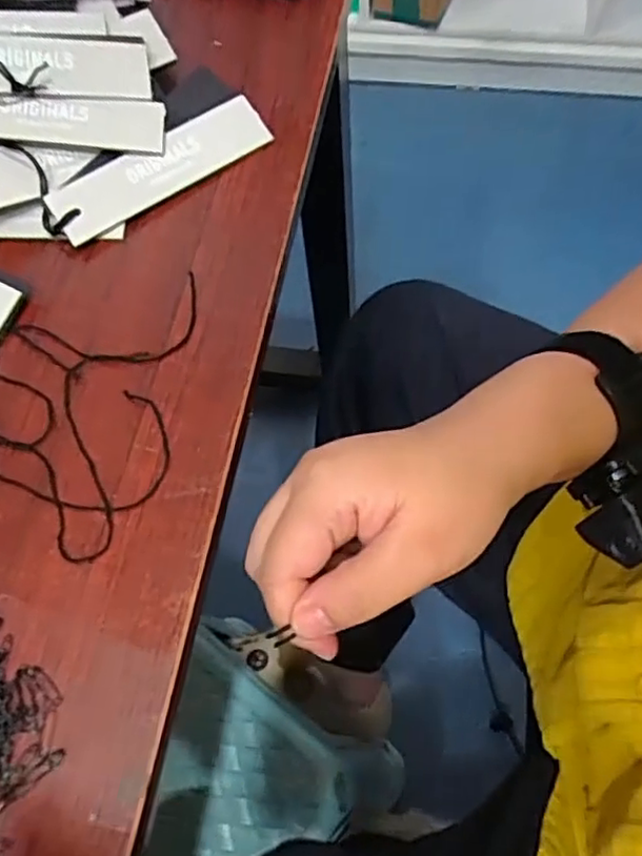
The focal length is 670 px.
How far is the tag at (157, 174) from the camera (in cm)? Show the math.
Edges: (56, 222), (260, 116)
Real size ≈ 12.4 cm
Size in pixels = √((260 − 56)² + (222 − 116)²) = 230 px
Distance from the camera = focal length × real size ÷ size in pixels = 670 × 12.4 ÷ 230 = 36.1 cm
